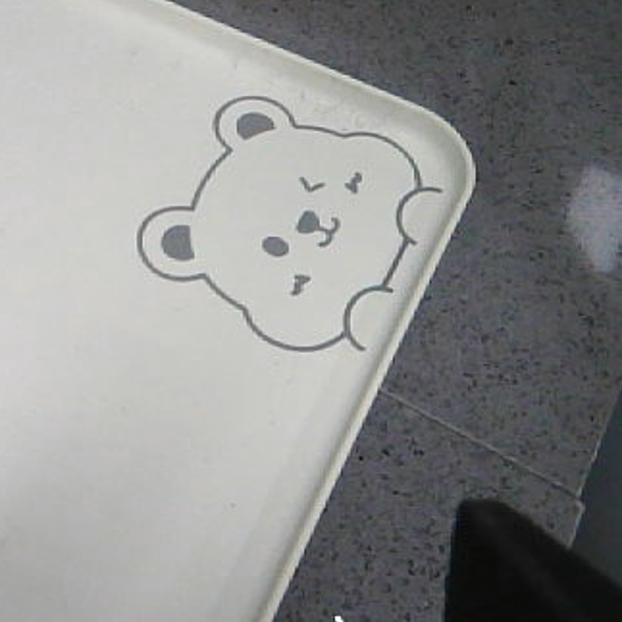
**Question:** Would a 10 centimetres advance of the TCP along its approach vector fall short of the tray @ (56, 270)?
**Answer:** Yes.

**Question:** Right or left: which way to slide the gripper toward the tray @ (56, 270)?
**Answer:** Left.

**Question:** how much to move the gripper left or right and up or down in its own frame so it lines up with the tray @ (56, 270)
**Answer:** 5.0 centimetres left; 4.0 centimetres down.

